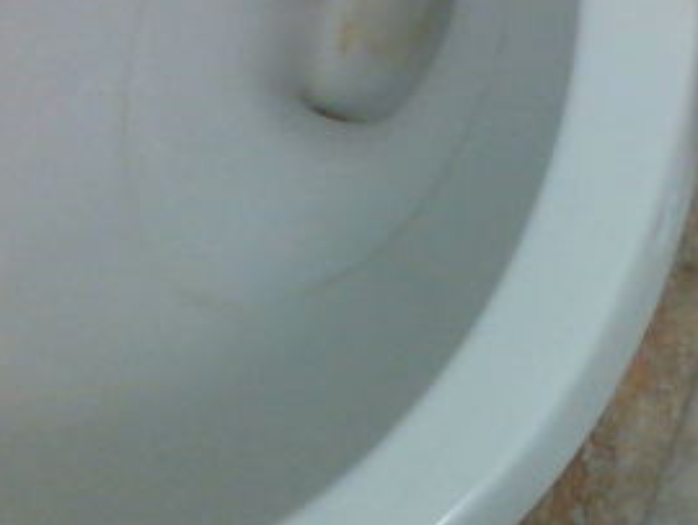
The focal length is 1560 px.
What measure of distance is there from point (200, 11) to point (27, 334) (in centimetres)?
18.0

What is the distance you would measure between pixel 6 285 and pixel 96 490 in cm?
11.6

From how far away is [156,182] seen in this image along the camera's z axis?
2.369 feet

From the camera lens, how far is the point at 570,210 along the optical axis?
1.695 ft

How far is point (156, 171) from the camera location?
724mm

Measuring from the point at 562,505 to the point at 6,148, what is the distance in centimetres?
37.9

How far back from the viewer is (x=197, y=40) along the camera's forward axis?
0.742 metres

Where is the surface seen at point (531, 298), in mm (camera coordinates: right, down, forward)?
(60, 12, 513)

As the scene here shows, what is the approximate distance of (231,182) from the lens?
726 millimetres

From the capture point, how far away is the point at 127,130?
2.373 feet

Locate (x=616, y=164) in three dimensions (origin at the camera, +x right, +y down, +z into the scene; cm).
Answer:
(8.8, -3.3, 51.7)

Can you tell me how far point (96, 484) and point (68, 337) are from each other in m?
0.092

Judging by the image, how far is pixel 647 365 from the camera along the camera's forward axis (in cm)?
88.6

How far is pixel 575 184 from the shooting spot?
1.701 feet

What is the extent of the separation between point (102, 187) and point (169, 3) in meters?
0.091

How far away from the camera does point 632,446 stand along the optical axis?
2.888 ft

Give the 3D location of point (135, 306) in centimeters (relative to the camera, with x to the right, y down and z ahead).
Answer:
(-9.2, 1.9, 68.8)
